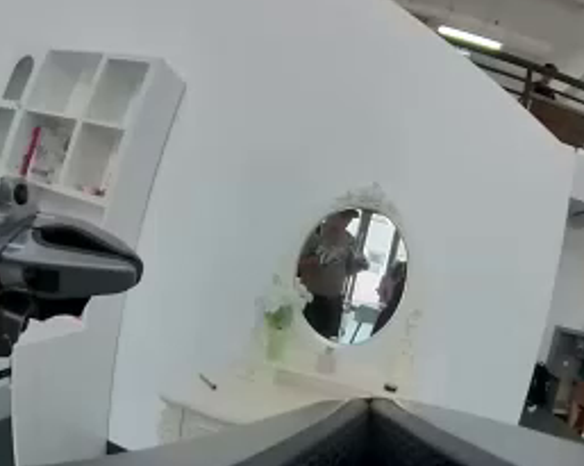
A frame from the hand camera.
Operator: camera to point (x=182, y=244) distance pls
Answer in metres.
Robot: 1.58 m
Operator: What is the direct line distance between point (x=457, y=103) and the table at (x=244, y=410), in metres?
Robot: 1.50 m
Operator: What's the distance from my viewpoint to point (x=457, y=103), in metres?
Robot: 1.37 m
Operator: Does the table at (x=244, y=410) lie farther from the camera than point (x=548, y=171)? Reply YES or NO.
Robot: NO
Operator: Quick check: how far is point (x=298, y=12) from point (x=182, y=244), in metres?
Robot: 1.23 m
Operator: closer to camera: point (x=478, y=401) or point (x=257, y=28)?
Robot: point (x=478, y=401)
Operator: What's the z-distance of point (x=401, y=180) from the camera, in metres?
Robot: 1.39 m
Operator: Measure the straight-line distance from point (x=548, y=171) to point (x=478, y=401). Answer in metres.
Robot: 1.12 m
